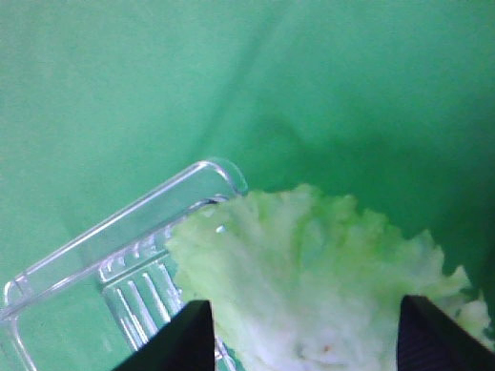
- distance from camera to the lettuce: 12.9 centimetres
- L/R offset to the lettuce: 0.6 centimetres to the right
